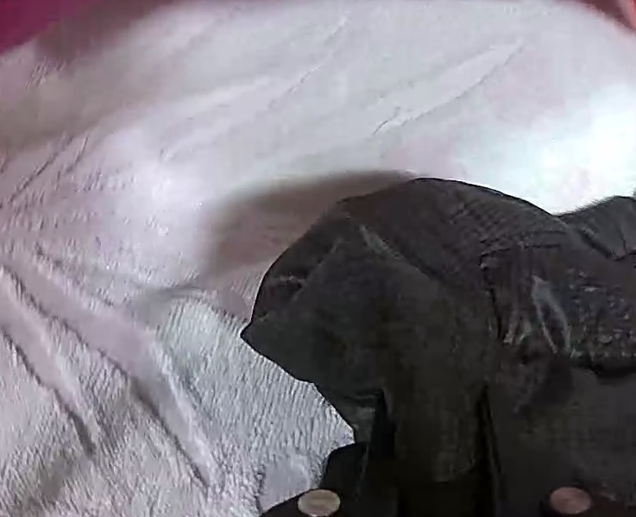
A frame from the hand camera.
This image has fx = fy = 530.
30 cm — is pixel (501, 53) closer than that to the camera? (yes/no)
Yes.
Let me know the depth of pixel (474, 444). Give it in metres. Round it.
Close to 0.11 m.
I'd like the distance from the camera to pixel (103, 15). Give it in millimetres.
Roughly 144 mm from the viewpoint.
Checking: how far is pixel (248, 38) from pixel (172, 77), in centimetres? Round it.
Around 3 cm, point to point.
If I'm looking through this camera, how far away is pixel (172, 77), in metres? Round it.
I'd estimate 0.16 m.
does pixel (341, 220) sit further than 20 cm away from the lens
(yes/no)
No.
